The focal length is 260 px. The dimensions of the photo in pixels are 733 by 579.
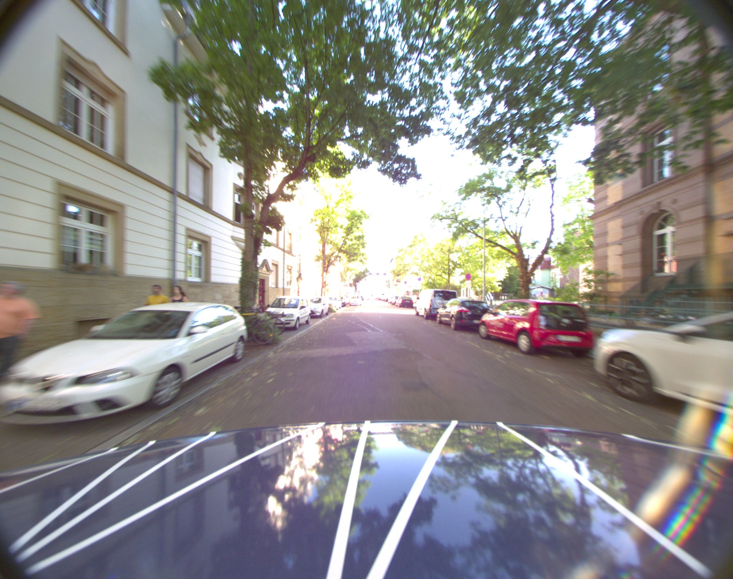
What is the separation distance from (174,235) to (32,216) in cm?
378

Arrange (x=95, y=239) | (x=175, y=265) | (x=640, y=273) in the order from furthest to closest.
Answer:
1. (x=640, y=273)
2. (x=175, y=265)
3. (x=95, y=239)

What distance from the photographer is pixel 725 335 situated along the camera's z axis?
2.91 m

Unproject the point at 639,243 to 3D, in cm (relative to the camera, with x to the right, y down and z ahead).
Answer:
(1406, -252, 1332)

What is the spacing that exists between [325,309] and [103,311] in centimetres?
1230

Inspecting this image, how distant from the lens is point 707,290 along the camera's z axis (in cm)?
914

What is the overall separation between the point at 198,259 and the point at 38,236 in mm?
5563

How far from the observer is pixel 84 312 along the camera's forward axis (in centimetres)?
613

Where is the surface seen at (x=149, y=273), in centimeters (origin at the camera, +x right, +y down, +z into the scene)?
(-679, -58, 800)

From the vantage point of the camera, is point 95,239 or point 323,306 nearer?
point 95,239

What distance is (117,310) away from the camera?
6921 millimetres

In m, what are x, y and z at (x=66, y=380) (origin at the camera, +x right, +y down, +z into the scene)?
(-3.58, 1.04, 3.06)

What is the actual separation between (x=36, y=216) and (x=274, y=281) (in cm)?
1387

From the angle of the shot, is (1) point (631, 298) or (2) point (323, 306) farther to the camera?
(2) point (323, 306)

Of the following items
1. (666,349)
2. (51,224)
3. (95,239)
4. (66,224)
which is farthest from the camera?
(95,239)

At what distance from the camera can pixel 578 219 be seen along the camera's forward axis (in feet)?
81.8

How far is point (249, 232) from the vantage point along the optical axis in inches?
328

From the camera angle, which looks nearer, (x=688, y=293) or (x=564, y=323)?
(x=564, y=323)

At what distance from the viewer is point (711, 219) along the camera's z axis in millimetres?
10291

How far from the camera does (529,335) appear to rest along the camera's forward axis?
21.5 ft

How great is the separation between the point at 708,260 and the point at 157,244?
67.4ft

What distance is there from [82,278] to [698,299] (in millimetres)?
20709

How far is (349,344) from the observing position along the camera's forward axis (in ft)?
27.5
